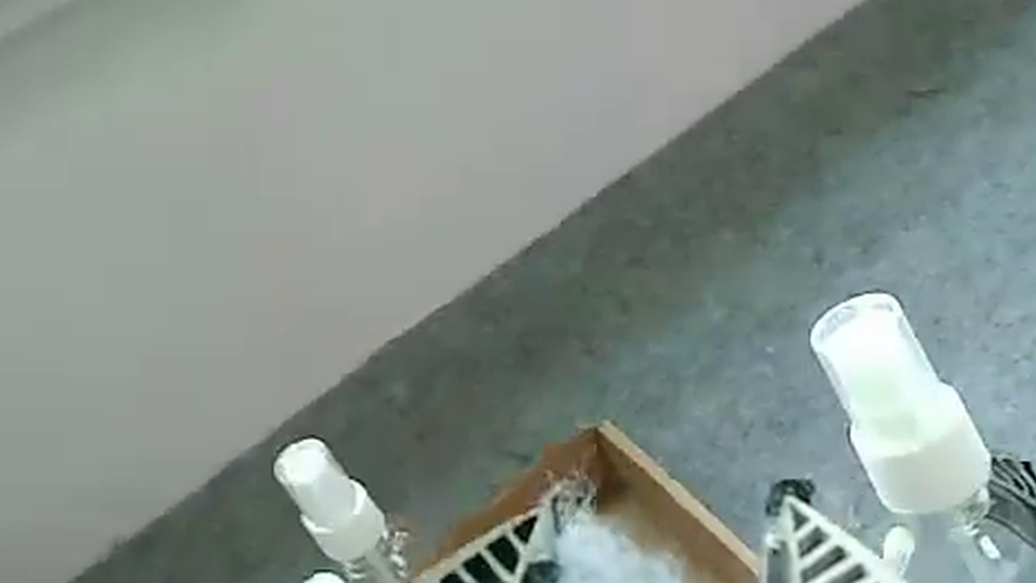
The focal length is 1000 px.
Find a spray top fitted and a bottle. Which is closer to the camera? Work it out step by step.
Spray top fitted: at (917, 444), depth ≈ 19.0 cm
Bottle: at (343, 517), depth ≈ 32.5 cm
Compare the depths: 19.0 < 32.5
Closer to the camera: spray top fitted
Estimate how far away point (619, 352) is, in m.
0.501
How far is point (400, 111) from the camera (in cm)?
48.6
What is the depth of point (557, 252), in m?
0.560
